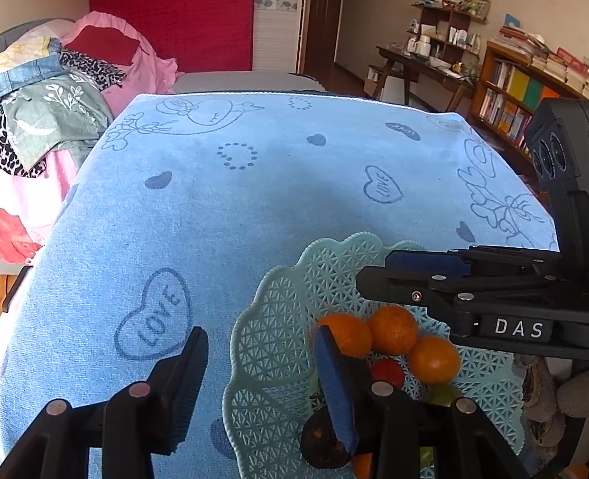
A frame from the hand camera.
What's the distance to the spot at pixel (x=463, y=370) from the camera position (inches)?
7.5 inches
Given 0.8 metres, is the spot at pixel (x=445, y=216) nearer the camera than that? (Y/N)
Y
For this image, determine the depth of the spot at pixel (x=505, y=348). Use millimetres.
84 millimetres
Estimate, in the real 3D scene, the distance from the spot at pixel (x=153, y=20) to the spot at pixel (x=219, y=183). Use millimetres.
3124 millimetres
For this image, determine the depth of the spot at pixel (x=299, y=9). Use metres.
2.610 metres
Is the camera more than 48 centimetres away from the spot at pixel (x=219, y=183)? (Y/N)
N
